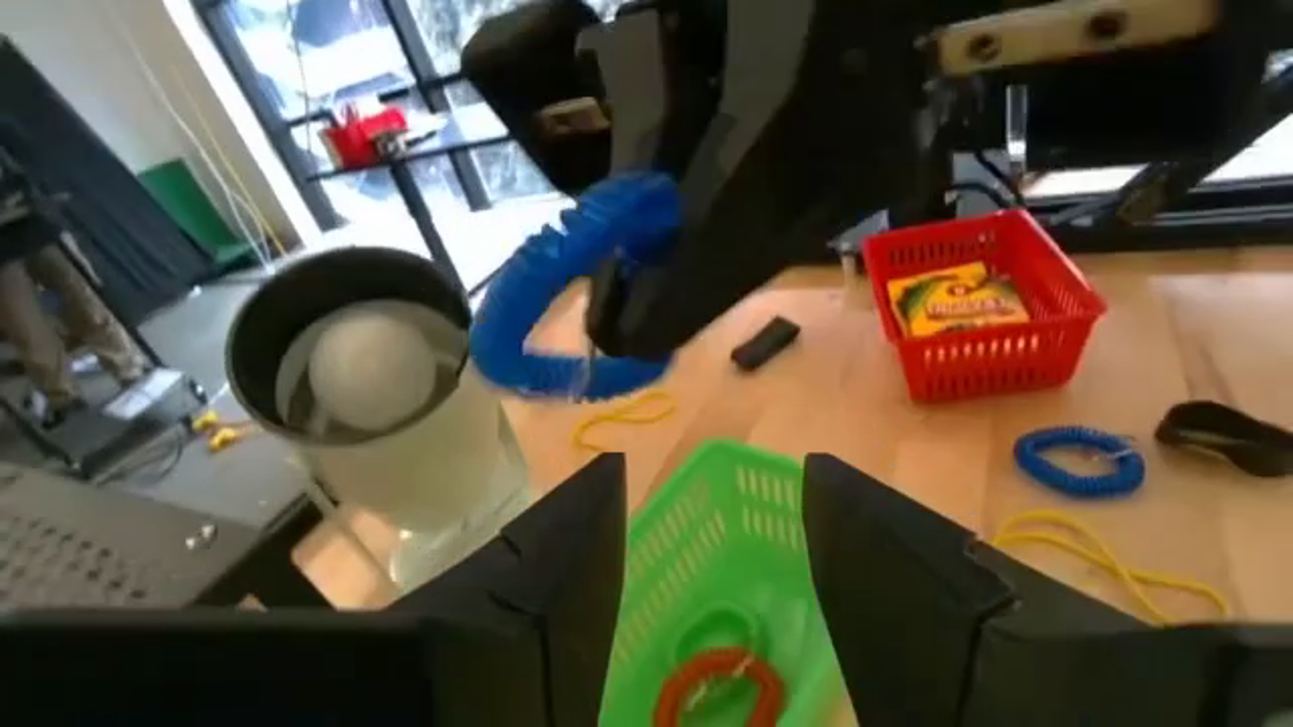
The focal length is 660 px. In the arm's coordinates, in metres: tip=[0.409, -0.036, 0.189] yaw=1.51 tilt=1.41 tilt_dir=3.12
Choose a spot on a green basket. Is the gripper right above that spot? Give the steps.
Green basket: at (720, 586)
Going straight down, the gripper lands: below the image
Error right in the image ~ -0.021 m
Error up in the image ~ 0.150 m
Image right, in the arm's axes = (cos(yaw), sin(yaw)) = (cos(1.51), sin(1.51)) = (0.061, 0.998)
Image up, in the arm's axes = (-sin(yaw), cos(yaw)) = (-0.998, 0.061)
Move = error right * image right + error up * image up = -0.021 * (0.061, 0.998) + 0.150 * (-0.998, 0.061) = (-0.151, -0.012) m
Goal = tip + move = (0.409, -0.036) + (-0.151, -0.012) = (0.258, -0.048) m
Length of the move = sqrt((-0.151)**2 + (-0.012)**2) = 0.151 m
Lined up (within 0.02 m)? 0.151 >= 0.02, so no
